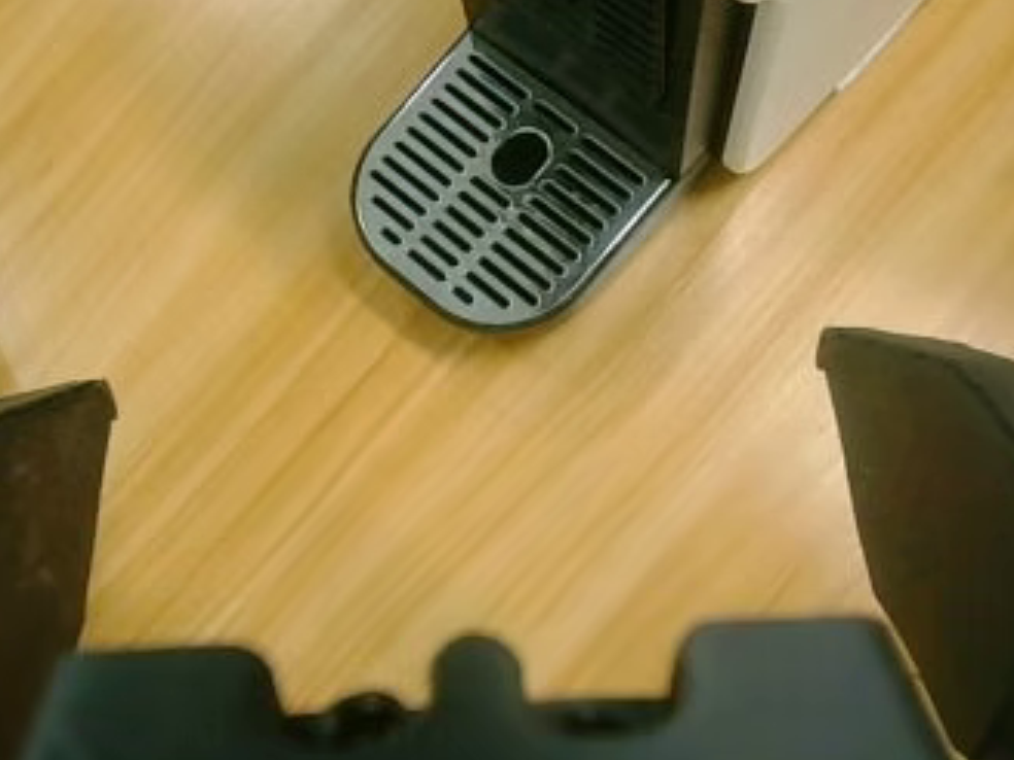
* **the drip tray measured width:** 0.082 m.
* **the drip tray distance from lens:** 0.279 m.
